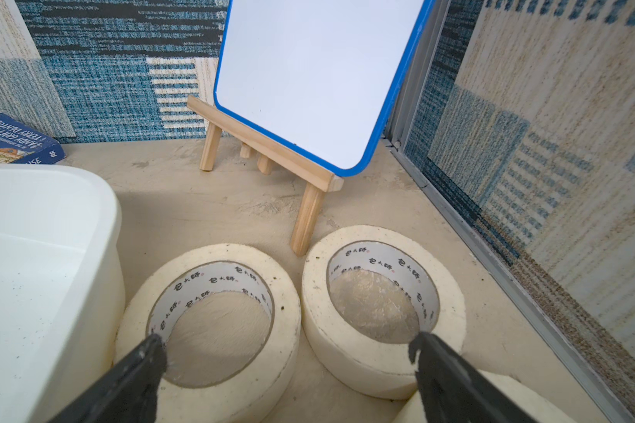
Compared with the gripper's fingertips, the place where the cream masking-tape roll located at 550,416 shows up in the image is lower.
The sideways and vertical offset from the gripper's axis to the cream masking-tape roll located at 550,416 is 14 centimetres to the right and 7 centimetres down.
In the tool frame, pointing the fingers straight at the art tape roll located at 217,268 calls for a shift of 6 centimetres to the left and 5 centimetres down.
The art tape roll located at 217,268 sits 13 centimetres from the gripper's fingertips.
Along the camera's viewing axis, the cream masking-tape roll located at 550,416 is 14 centimetres out.
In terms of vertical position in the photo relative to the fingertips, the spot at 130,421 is further down.
